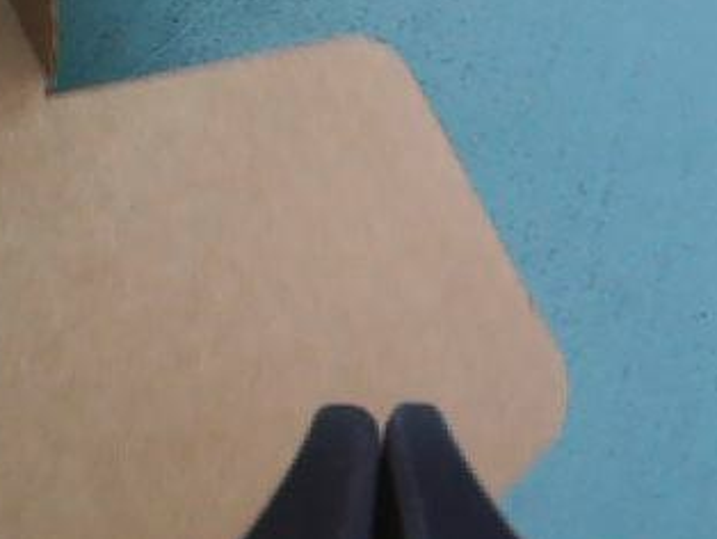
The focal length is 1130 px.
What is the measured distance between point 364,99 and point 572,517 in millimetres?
183

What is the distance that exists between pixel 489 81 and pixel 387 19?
5.2 cm

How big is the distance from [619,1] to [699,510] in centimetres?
22.5

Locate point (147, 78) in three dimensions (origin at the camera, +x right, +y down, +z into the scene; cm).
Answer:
(-8.2, -7.4, 43.6)

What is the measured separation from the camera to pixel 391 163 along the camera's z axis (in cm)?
45.5

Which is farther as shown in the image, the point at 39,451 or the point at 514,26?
the point at 514,26

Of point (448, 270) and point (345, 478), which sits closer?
point (345, 478)

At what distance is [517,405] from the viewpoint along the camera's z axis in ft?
1.412

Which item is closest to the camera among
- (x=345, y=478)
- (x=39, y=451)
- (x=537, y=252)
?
(x=345, y=478)

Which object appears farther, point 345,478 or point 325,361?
point 325,361

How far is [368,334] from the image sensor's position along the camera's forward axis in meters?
0.424

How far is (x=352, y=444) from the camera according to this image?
0.356ft

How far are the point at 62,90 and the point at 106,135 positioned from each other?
42mm

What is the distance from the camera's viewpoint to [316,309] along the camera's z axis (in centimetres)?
42.2

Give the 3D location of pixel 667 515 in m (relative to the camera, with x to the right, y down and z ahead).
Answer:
(0.115, 0.091, 0.427)

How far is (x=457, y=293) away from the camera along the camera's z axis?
0.441 m

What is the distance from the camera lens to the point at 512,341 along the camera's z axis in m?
0.439

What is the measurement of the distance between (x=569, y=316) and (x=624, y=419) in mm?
44

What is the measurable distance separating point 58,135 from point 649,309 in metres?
0.240

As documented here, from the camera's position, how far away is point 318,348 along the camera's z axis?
0.417 m

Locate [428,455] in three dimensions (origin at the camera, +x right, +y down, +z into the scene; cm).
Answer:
(0.6, 1.7, 10.6)

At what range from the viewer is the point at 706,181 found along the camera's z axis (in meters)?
0.480

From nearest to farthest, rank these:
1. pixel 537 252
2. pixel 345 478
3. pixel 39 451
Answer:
pixel 345 478, pixel 39 451, pixel 537 252
